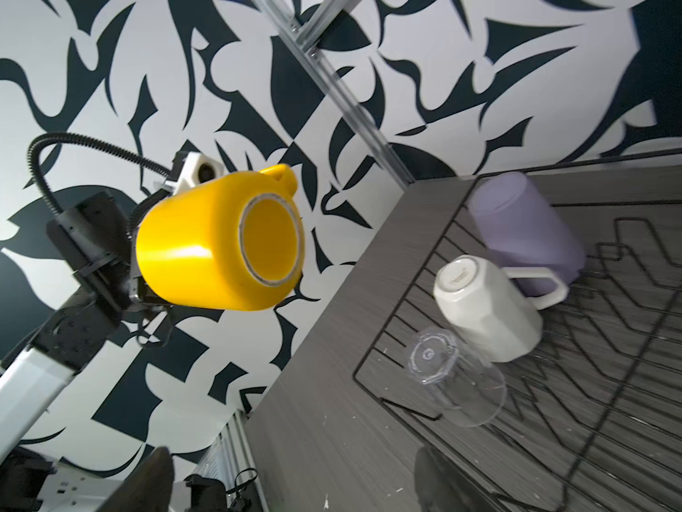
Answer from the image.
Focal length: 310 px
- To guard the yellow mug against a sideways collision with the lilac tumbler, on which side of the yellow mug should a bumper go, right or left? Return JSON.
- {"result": "right"}
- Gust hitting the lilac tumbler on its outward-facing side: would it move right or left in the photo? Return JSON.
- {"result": "left"}
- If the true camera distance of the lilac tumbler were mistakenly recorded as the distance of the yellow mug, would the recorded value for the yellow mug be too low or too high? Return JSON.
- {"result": "too high"}
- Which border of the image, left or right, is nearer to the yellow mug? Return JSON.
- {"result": "left"}
